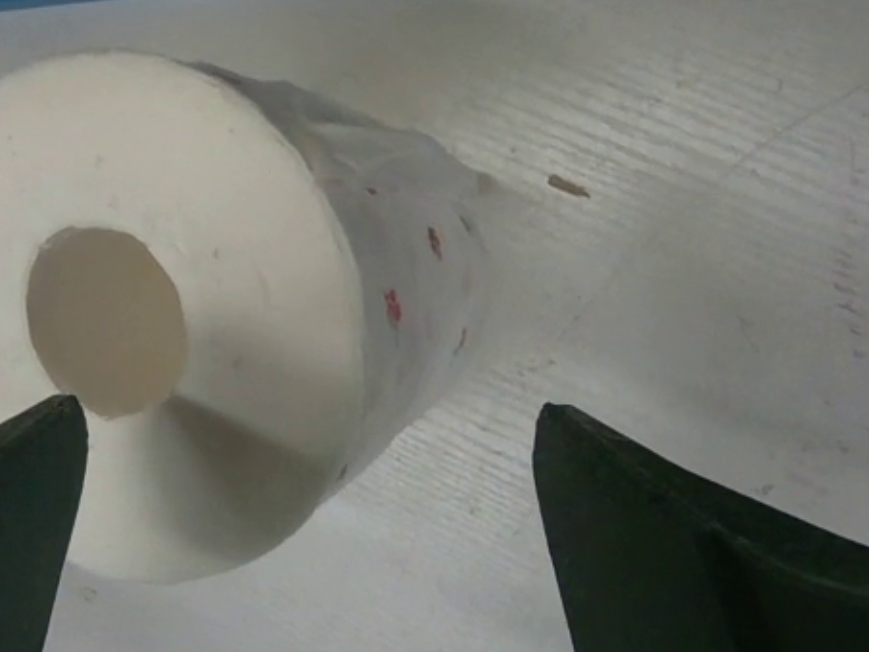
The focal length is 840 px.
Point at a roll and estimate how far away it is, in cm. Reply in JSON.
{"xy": [196, 261], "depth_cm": 15.8}
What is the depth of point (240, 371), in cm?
15.8
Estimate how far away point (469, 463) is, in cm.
26.1
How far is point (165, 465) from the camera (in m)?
0.166
